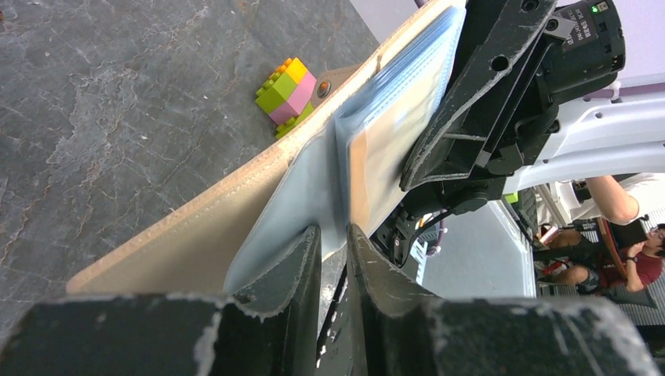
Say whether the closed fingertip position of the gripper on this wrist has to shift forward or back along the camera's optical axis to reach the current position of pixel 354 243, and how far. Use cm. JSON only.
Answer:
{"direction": "back", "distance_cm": 3.4}

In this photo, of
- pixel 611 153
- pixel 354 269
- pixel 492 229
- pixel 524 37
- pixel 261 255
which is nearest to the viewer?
pixel 354 269

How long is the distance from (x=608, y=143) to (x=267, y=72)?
352mm

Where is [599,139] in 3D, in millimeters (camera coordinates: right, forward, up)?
(246, 315, 46)

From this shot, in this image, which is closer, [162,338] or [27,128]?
[162,338]

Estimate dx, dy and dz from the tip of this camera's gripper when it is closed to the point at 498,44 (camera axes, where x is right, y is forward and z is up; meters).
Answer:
(0.081, 0.016, 0.090)

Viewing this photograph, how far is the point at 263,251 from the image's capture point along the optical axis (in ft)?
0.39

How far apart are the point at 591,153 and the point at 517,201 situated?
0.60m

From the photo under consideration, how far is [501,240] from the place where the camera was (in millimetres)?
768

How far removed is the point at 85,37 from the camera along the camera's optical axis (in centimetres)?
24.2

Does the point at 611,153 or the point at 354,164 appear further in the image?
the point at 611,153

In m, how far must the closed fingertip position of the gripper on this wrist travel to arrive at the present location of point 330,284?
0.21

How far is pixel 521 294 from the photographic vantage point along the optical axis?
75.4 cm

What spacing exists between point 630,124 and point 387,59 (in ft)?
1.03

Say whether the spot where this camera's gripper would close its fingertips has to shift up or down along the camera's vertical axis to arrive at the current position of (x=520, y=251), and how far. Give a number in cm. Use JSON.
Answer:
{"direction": "down", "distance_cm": 13.6}

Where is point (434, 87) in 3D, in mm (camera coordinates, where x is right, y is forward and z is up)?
(37, 130, 39)

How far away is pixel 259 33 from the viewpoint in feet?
1.25

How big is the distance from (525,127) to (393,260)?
0.21m

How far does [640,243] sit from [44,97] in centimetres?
367.3

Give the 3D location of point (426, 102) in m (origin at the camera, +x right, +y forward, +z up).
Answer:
(0.035, 0.132, 0.034)

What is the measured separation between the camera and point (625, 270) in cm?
278.6

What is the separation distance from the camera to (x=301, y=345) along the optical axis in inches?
3.08

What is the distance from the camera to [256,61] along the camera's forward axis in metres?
0.36

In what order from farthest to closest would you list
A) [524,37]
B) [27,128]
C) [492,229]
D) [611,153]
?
[492,229] → [611,153] → [27,128] → [524,37]

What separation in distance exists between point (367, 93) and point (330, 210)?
0.05 m

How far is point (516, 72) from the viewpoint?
0.18 metres

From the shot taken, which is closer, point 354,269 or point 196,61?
point 354,269
